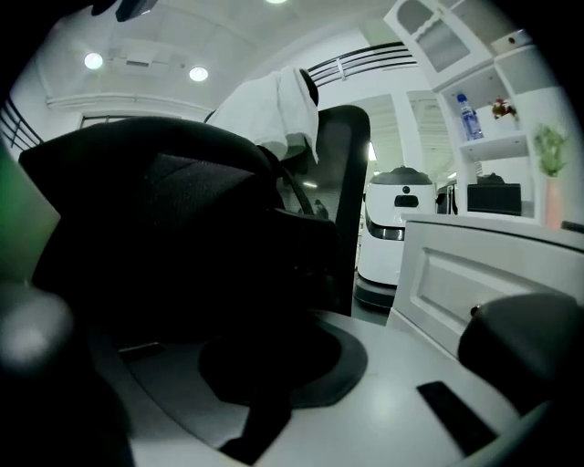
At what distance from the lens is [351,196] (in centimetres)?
21.7

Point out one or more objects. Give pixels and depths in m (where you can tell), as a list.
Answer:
- blue cap (462, 98)
- white cloth (273, 109): 0.154 m
- backpack (172, 237)
- white panelled cabinet (457, 265)

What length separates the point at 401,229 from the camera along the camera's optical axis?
78.0cm

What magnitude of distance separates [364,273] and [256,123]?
114.6 cm

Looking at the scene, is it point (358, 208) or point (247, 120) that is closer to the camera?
point (247, 120)

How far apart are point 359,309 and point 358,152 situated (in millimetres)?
1182

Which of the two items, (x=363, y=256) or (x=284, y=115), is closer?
(x=284, y=115)

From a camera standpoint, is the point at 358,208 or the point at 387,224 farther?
the point at 387,224

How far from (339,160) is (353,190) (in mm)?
65

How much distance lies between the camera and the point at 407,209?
2.464ft

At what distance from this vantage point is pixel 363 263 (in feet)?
3.29

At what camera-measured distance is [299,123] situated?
162 millimetres

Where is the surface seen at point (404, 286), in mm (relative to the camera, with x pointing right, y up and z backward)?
(264, -112, -252)

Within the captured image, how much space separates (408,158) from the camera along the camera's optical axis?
3.931ft

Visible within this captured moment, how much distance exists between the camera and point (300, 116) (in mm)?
164

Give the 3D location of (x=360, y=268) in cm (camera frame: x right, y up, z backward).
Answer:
(58.5, -25.2, -104.2)

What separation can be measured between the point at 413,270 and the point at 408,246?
0.05 metres

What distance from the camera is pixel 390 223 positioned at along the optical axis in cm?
82.5
